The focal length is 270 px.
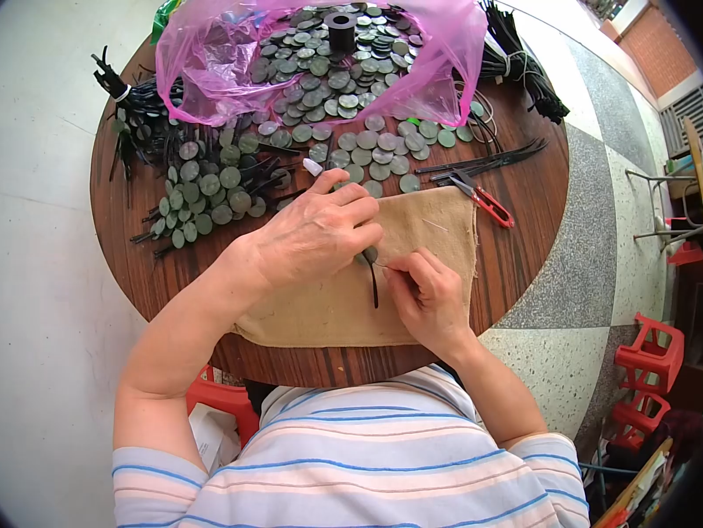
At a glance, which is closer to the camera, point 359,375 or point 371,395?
point 371,395

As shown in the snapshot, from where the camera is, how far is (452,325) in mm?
249

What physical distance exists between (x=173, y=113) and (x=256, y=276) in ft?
0.734

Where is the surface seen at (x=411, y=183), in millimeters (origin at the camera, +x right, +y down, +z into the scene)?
(73, -96, 311)

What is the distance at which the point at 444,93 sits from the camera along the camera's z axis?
0.244 meters

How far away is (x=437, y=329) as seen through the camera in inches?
9.74

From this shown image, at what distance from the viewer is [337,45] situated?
0.295 meters

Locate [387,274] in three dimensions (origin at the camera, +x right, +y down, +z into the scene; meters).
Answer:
(0.038, 0.011, 0.282)

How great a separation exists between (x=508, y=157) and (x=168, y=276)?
1.644ft

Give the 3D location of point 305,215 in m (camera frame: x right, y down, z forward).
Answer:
(-0.040, -0.042, 0.229)

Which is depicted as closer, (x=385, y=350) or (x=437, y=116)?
(x=437, y=116)

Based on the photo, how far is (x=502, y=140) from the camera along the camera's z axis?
309 mm

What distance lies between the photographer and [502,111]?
1.013 ft

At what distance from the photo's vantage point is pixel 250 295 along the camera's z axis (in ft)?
0.716

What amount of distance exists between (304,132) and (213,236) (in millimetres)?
177

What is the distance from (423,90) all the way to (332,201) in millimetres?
171

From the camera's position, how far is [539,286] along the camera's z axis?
3.221 feet

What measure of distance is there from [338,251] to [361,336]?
0.128m

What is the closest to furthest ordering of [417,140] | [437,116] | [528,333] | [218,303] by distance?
[218,303] → [437,116] → [417,140] → [528,333]

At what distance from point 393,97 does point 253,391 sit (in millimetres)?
486

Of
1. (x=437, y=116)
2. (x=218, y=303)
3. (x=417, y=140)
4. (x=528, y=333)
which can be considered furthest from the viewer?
(x=528, y=333)

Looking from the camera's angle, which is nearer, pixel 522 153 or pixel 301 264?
pixel 301 264

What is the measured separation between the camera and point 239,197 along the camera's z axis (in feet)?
0.930
